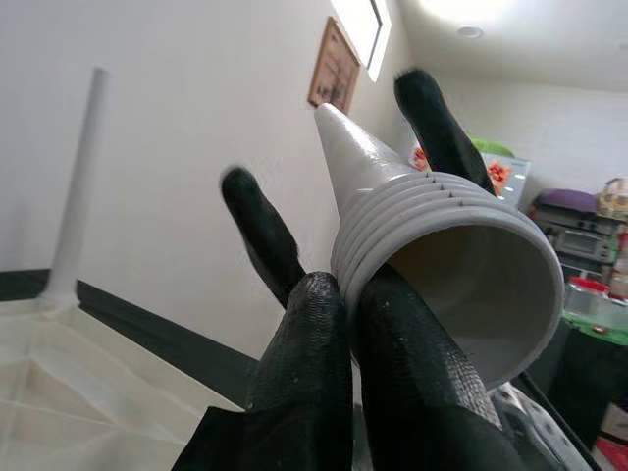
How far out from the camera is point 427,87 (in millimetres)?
164

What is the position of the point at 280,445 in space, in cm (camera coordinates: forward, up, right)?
(5.6, -3.0, -0.6)

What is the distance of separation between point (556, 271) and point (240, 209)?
4.67 inches

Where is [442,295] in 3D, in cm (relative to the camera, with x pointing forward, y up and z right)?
(11.5, -1.8, 3.5)

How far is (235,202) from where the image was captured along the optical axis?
0.543ft

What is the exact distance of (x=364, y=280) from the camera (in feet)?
0.261

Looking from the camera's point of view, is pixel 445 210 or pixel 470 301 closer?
pixel 445 210

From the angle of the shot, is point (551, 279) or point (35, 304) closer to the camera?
point (551, 279)

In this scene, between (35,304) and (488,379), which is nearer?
(488,379)

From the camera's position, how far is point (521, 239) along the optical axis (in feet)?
0.285

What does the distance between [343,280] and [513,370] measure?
0.045 m

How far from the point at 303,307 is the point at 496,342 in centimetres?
5.4

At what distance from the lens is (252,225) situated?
0.167 metres

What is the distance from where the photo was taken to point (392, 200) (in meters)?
0.088

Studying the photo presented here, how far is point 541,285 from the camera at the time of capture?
86 mm

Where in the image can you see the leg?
(470,275)

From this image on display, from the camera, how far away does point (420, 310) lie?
2.72 inches
